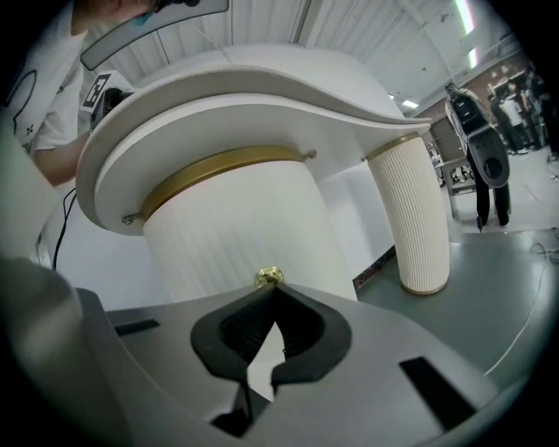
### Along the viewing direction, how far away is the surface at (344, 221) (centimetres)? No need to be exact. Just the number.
78

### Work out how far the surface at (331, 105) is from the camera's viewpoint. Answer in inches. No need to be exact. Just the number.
5

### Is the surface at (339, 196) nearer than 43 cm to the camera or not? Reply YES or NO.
NO.

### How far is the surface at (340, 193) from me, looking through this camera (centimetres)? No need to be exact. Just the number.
80

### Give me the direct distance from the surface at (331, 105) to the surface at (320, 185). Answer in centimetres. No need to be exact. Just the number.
67

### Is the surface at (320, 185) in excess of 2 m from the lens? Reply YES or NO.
NO.

